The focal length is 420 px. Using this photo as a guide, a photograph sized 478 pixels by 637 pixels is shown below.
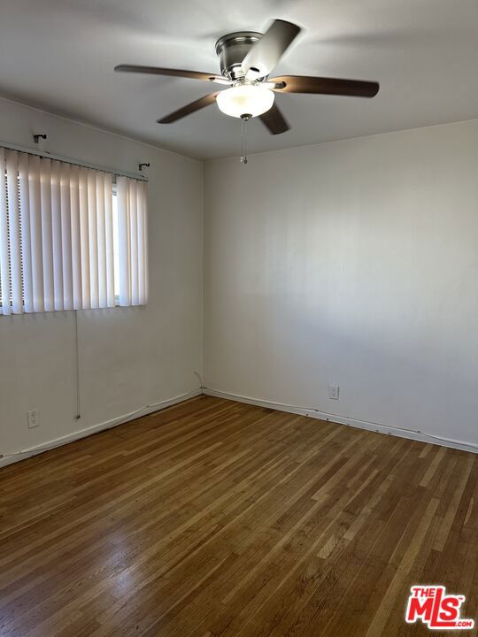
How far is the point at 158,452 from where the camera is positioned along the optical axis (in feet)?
10.7

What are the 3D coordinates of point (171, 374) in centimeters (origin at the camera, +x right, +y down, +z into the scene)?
(-71, 59, 442)

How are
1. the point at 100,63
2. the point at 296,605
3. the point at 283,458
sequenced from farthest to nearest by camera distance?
the point at 283,458, the point at 100,63, the point at 296,605

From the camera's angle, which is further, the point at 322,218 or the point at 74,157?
the point at 322,218

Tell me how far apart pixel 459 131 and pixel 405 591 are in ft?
10.2

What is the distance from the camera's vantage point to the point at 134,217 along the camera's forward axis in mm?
3773

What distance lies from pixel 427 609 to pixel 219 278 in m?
3.45

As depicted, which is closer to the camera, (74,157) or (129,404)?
(74,157)

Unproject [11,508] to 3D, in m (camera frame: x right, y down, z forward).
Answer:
(-1.32, 1.10, 2.47)

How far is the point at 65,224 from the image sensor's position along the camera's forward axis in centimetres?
321

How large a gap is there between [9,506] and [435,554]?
2.36 m

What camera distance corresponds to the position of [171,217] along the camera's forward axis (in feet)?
13.9

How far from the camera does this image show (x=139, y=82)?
2.53m

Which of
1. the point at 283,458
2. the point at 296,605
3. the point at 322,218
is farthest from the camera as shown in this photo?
the point at 322,218

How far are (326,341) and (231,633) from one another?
2708 mm

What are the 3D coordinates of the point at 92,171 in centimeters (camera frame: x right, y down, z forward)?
(-117, -117, 338)

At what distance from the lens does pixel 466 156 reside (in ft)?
10.6

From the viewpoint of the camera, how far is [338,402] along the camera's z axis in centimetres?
397

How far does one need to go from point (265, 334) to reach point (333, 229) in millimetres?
1247

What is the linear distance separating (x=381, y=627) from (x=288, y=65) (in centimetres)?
272

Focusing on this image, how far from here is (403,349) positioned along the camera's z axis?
3.61 m

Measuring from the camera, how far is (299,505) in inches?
99.7
